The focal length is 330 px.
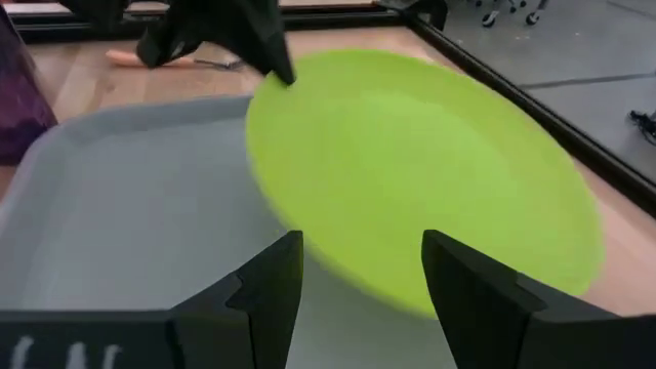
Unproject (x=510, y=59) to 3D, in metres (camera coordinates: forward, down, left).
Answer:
(2.439, -0.939, -1.340)

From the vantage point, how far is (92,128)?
12.89 inches

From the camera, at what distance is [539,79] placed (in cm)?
222.8

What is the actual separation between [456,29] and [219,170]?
10.213 feet

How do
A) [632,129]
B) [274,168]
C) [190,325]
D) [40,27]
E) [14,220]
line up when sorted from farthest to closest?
[632,129] → [40,27] → [14,220] → [274,168] → [190,325]

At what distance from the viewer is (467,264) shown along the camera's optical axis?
7.8 centimetres

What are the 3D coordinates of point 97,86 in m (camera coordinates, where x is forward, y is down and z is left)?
(0.403, -0.123, 0.284)

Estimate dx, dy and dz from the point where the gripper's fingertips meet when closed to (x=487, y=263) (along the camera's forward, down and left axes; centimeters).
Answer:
(-3.1, 0.0, -2.7)

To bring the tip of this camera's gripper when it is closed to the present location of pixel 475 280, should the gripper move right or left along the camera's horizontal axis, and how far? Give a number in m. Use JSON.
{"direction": "right", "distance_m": 0.022}

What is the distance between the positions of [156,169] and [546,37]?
3463 millimetres

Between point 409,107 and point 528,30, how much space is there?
3.407m

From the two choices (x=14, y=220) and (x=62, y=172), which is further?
(x=62, y=172)

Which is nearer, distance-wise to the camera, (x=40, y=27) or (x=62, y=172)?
(x=62, y=172)

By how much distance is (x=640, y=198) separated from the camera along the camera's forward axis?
0.309 metres

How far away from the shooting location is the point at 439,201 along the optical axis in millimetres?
228

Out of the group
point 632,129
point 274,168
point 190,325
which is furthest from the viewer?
point 632,129

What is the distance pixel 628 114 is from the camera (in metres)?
2.024

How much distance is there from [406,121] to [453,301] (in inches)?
8.11

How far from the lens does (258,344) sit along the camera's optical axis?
0.063m

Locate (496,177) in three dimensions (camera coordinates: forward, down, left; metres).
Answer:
(0.244, -0.007, -0.123)

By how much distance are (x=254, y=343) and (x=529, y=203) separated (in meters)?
0.225

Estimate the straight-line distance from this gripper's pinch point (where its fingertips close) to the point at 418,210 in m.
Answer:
0.121

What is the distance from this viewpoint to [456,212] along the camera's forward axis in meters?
0.224

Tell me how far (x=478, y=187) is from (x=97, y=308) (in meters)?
0.267

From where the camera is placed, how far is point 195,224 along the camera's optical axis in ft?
0.859

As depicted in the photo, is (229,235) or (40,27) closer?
(229,235)

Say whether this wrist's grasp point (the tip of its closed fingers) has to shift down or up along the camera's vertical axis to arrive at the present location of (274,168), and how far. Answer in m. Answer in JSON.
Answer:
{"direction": "up", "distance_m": 0.029}
